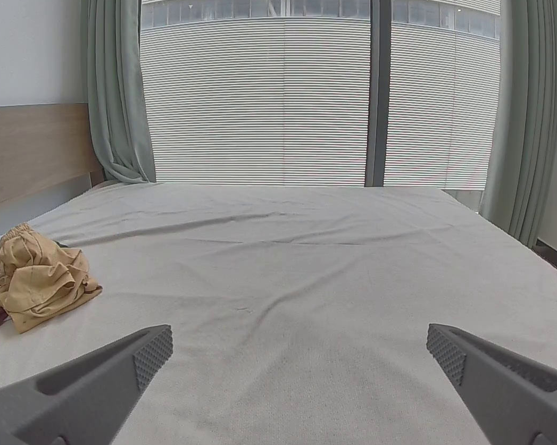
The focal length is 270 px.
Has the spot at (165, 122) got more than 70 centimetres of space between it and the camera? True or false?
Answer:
True.
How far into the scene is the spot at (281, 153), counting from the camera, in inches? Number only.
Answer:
60.5
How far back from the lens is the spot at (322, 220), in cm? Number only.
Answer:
99.2
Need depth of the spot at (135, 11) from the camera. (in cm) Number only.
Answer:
116.8
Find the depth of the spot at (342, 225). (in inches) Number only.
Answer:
37.4
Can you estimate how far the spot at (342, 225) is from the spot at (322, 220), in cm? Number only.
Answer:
8.0
